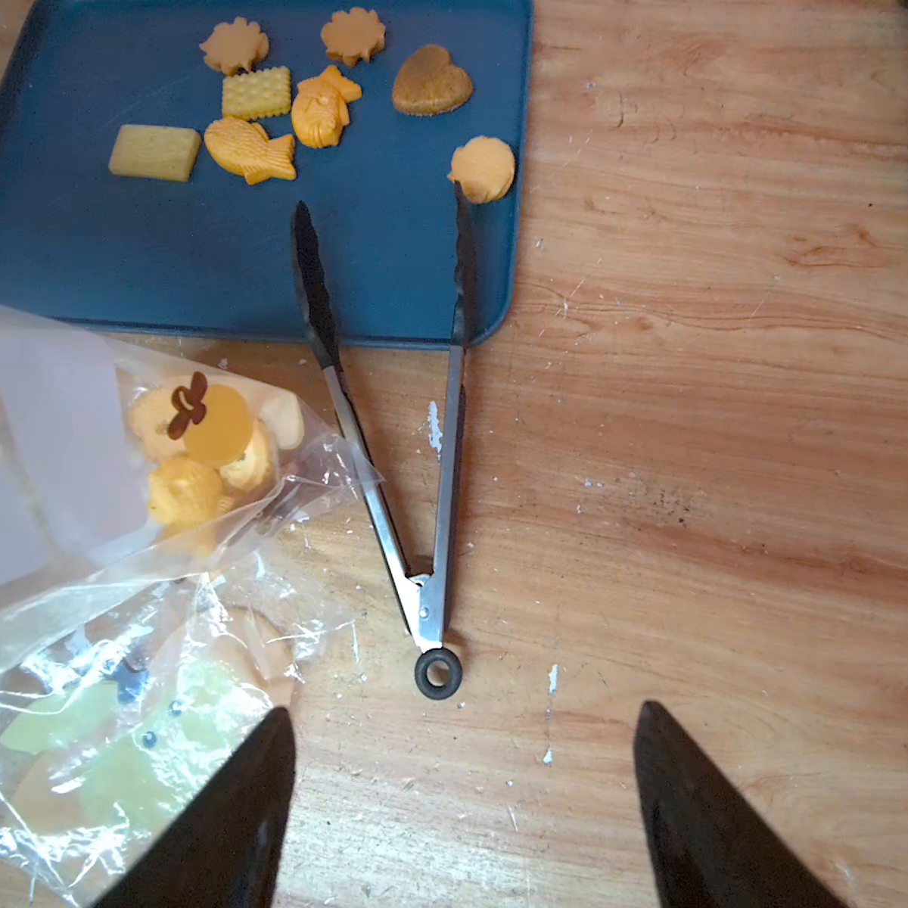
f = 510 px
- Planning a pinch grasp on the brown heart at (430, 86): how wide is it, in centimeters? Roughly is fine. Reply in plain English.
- For the brown heart at (430, 86), the width is 5 cm.
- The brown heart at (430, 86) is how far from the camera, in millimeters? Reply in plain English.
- Along the camera's viewing axis, the brown heart at (430, 86) is 334 mm out.
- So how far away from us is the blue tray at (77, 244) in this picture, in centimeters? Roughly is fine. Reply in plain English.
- Along the camera's viewing axis, the blue tray at (77, 244) is 34 cm out.
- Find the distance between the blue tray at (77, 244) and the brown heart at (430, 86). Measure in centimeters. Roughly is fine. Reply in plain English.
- The blue tray at (77, 244) and the brown heart at (430, 86) are 25 cm apart.
